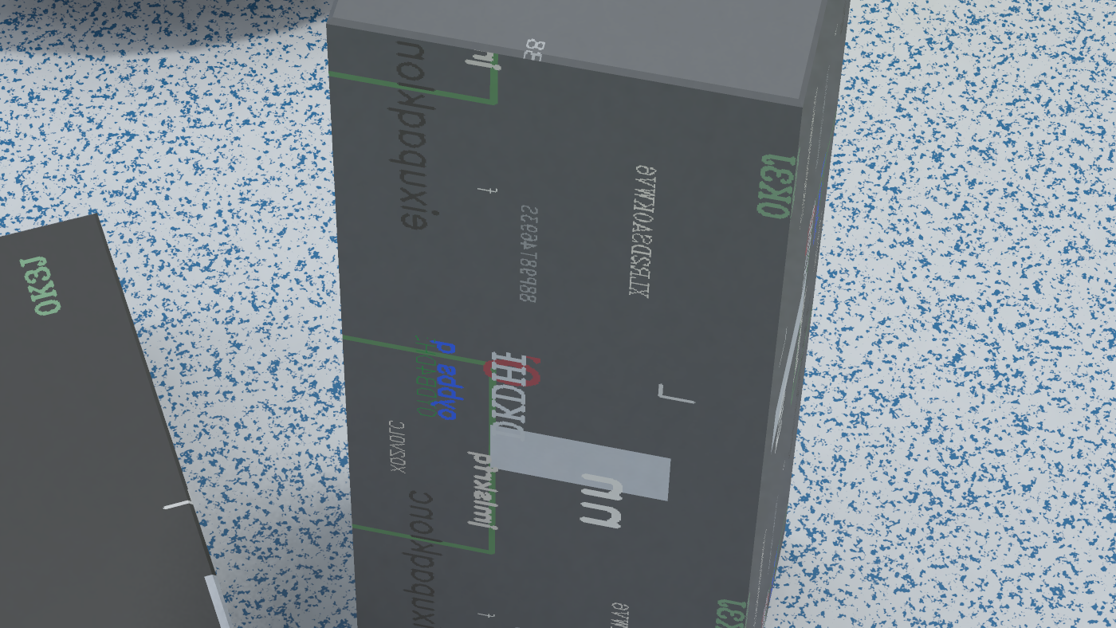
Depth to the spot at (754, 564), please. -> 618 millimeters
Estimate how far from the lens the spot at (949, 208) is. -> 773 millimeters
When you look at this photo, can you tell me which of the two, the spot at (58, 52) or the spot at (130, 504), is positioned farther away from the camera that took it? -> the spot at (58, 52)
Of the spot at (908, 13) and the spot at (199, 607), which lies nearer to the camera? -> the spot at (199, 607)
Please report the distance between the lens and the spot at (178, 288). -> 756 millimeters
